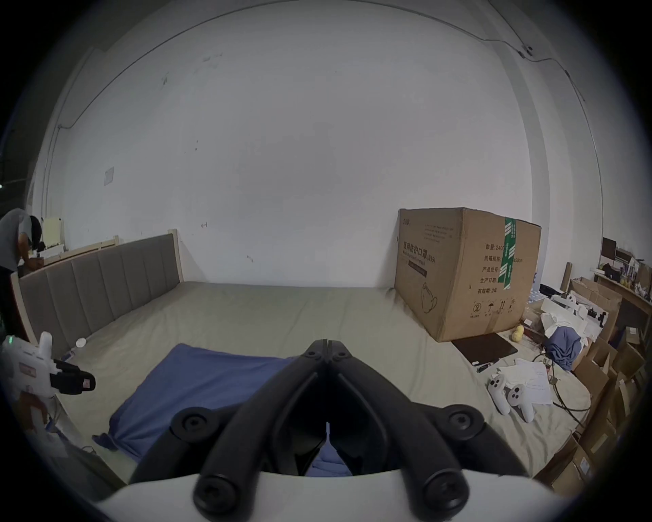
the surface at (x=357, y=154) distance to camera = 1018 millimetres
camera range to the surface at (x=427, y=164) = 1012 millimetres
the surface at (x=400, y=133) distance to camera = 971 millimetres
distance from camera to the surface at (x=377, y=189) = 1067 millimetres
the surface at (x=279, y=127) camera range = 979 millimetres
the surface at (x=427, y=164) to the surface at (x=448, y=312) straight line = 917 millimetres
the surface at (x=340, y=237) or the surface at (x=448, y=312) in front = the surface at (x=448, y=312)
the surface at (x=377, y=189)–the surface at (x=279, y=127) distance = 707 millimetres
